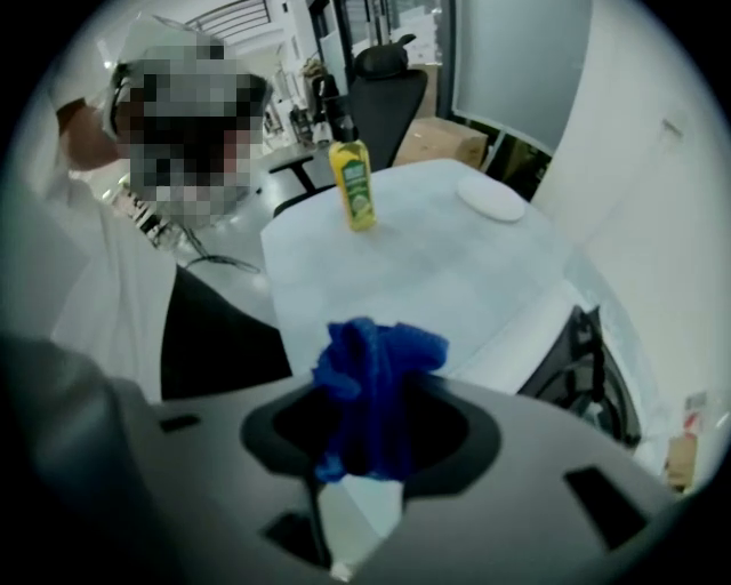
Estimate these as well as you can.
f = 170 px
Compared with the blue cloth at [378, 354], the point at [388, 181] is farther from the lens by 11.9 inches.
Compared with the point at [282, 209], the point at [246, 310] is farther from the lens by 11.9 inches.
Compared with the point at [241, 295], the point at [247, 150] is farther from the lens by 72.6 inches.
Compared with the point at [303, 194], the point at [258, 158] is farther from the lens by 87.0 inches.
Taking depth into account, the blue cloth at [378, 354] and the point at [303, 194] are 40.4 inches apart.
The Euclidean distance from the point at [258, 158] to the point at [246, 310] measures 163.6 inches.
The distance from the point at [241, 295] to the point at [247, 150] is 173.9 inches.
